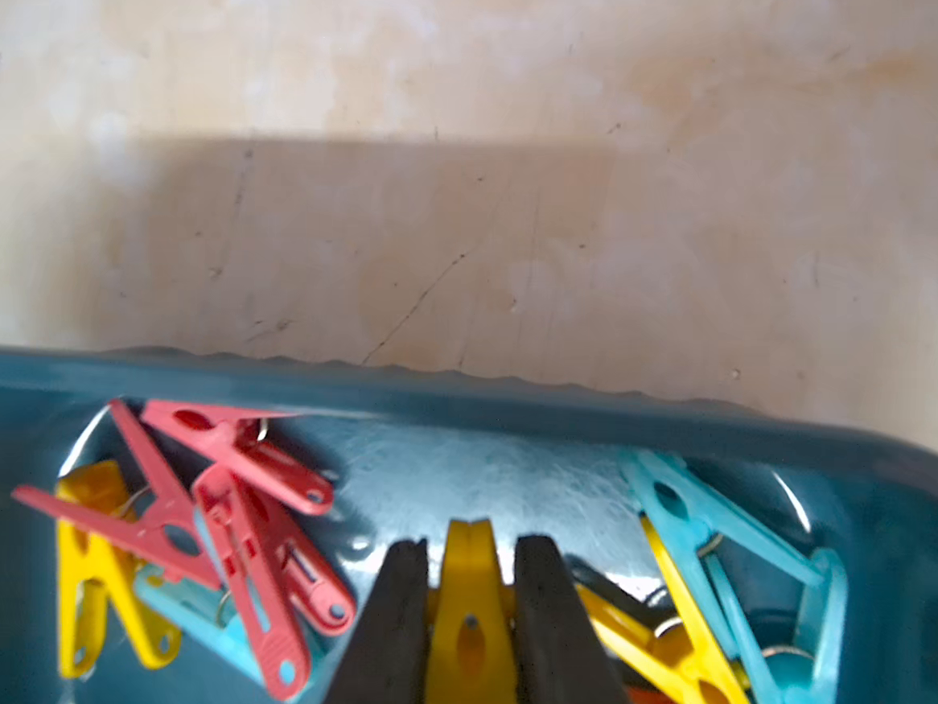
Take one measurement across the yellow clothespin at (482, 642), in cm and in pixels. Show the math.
Actual span: about 1.1 cm
Edge pixels: (429, 642), (512, 642)
Span in the image = 512 - 429 = 83 px
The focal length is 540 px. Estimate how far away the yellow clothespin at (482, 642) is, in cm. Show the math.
Depth = focal length * actual span / span in the image = 540 * 1.1 / 83 = 7.2 cm
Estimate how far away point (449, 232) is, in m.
0.15
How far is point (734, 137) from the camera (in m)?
0.14
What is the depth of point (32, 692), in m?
0.16
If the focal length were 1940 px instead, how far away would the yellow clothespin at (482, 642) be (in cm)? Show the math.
Depth = focal length * actual span / span in the image = 1940 * 1.1 / 83 = 25.7 cm
